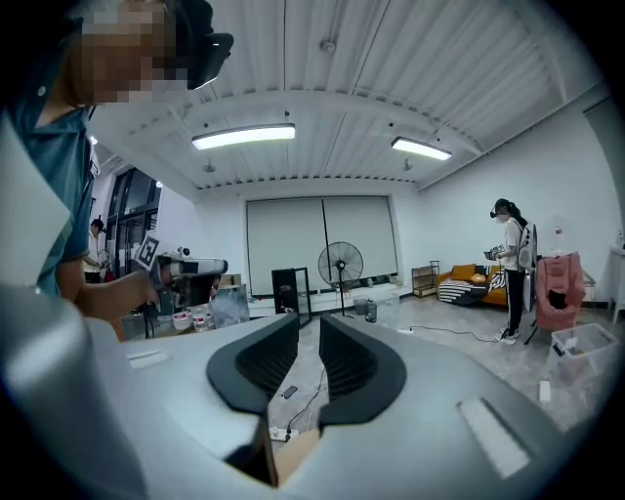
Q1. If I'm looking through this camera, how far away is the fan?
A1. Roughly 8.3 feet.

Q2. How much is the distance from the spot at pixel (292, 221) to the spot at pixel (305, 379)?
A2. Roughly 9.5 feet.

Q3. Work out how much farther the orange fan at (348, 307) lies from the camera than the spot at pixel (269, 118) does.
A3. Not visible.

